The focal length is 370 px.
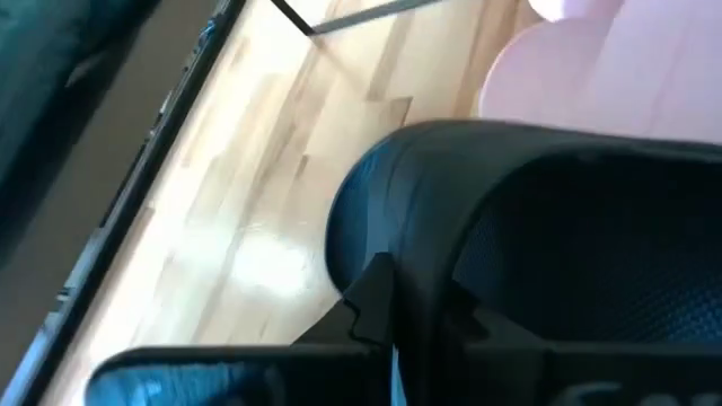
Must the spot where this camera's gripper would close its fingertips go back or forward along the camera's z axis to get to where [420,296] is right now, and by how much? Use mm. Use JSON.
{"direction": "back", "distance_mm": 29}

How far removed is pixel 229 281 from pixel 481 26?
10.37 inches

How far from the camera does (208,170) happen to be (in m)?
0.387

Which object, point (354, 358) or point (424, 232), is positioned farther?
point (424, 232)

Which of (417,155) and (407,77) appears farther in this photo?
(407,77)

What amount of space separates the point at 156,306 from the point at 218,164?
0.149 metres

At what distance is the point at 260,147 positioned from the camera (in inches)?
13.55

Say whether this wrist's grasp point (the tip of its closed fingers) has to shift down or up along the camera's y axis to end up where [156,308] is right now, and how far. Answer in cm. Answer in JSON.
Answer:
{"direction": "down", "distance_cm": 7.5}

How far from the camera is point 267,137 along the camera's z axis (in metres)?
0.344

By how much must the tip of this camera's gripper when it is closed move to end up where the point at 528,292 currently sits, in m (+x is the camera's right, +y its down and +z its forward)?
(0.048, 0.011, 0.020)

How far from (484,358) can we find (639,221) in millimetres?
106

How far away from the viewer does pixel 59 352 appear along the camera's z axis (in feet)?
1.329

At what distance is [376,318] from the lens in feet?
0.218

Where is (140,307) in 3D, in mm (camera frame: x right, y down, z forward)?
(-220, 99, 356)

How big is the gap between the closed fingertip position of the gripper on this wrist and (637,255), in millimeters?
83

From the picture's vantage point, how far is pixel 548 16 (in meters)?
0.194

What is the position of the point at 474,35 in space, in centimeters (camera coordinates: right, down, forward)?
(7.5, -11.6, 24.7)

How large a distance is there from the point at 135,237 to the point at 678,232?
1.594 ft

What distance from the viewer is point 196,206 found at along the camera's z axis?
37.1 centimetres

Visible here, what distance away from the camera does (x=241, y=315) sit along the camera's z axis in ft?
0.869

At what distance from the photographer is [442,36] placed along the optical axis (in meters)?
0.263

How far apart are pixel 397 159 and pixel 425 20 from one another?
20.1cm

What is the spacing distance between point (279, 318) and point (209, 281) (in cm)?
9.7

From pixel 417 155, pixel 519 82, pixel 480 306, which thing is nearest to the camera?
pixel 480 306

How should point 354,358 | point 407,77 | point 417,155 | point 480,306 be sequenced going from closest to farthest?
point 354,358 < point 480,306 < point 417,155 < point 407,77

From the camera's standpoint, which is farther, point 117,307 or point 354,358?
point 117,307

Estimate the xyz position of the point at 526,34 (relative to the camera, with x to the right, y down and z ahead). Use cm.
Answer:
(8.2, -8.8, 18.4)
